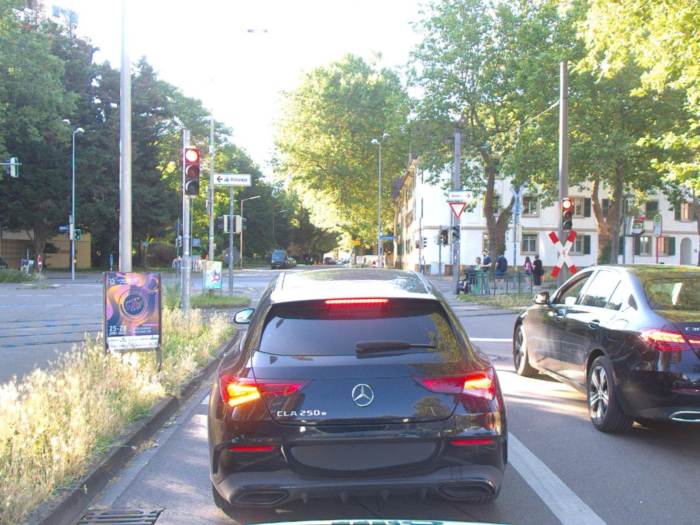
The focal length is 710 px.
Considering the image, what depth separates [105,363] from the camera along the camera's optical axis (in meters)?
7.96

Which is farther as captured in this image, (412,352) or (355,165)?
(355,165)

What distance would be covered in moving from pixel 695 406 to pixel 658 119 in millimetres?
31295

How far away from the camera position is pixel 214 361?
993cm

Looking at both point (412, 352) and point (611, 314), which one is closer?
point (412, 352)

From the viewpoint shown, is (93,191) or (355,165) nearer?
(93,191)

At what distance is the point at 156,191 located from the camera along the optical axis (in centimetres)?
5814

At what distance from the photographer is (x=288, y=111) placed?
212 feet

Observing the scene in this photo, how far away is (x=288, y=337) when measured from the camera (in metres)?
3.93

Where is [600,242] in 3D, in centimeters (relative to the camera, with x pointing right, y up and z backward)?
(1742, 132, -4916)

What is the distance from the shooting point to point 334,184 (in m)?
63.3

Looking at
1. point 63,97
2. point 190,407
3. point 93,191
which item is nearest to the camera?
point 190,407

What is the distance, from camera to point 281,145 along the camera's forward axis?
65.7 m

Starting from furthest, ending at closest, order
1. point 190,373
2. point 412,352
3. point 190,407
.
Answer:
point 190,373 > point 190,407 > point 412,352

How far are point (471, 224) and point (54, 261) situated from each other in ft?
133

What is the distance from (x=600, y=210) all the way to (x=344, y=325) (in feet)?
157

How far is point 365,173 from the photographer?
205 ft

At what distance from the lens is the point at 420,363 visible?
3634 mm

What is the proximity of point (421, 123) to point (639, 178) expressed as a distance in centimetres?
1318

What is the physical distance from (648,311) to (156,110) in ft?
200

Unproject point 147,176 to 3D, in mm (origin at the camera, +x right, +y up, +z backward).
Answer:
(-17115, 6865, -59541)

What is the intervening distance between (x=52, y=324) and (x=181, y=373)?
386 inches

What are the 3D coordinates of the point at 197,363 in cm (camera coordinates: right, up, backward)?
(-199, -125, -923)
